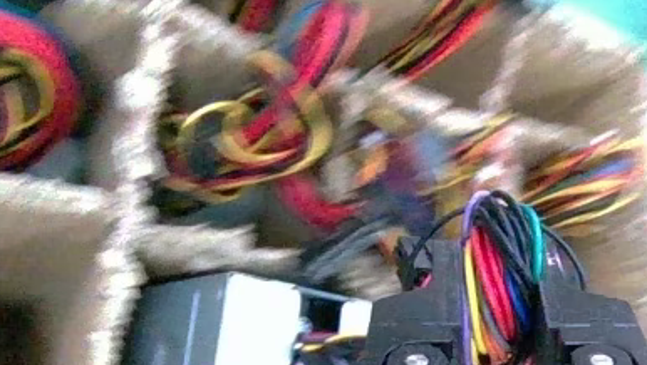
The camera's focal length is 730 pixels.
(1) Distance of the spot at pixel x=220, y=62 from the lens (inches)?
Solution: Looks like 13.1 in.
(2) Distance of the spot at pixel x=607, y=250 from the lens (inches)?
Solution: Looks like 16.6 in.
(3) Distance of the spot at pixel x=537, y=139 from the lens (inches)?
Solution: Looks like 15.2 in.
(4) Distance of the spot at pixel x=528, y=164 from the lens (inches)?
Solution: Looks like 15.7 in.
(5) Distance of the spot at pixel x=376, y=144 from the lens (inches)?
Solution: Looks like 13.1 in.
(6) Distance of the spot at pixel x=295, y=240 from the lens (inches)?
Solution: Looks like 14.0 in.
